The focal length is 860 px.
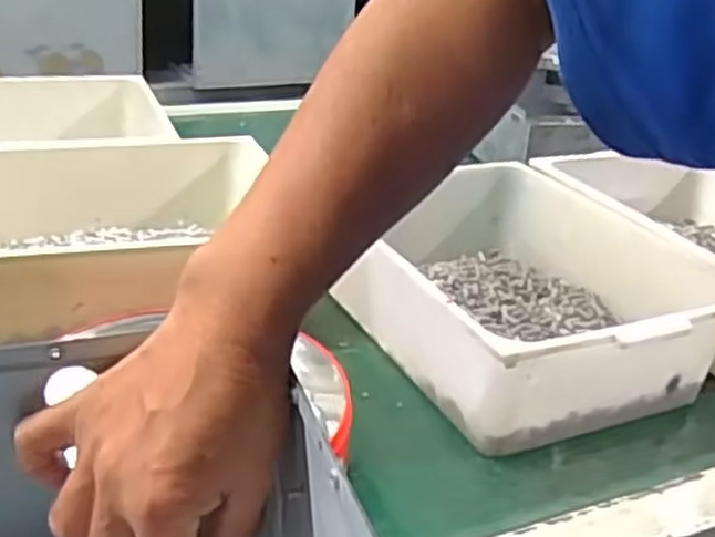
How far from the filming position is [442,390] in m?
0.72

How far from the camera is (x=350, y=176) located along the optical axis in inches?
12.70

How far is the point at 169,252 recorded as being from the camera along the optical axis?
0.73m

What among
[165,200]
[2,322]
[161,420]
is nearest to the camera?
[161,420]

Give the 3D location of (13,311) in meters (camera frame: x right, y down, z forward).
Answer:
(-0.282, 0.034, 0.714)

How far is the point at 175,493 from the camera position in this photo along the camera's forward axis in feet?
1.00

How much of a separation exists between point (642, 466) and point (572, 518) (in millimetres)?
107

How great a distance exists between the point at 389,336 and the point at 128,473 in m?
0.47

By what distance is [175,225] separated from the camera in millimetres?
986

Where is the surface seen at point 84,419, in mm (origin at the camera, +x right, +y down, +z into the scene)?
(-104, 57, 337)

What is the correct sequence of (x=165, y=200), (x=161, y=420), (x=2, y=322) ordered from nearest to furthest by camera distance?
1. (x=161, y=420)
2. (x=2, y=322)
3. (x=165, y=200)

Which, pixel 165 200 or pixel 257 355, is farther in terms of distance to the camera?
pixel 165 200

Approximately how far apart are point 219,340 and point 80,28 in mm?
1223

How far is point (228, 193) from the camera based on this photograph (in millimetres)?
994

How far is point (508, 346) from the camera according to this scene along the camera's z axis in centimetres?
61.7

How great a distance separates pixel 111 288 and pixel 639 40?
55.0cm

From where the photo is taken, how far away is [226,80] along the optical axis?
1524 mm

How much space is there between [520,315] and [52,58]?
3.095 feet

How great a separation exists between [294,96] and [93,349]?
123.0cm

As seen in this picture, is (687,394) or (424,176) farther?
(687,394)

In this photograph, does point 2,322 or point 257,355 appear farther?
point 2,322

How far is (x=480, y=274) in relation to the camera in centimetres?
93.9

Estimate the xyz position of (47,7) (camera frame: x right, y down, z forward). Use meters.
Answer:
(-0.503, -0.424, 1.360)
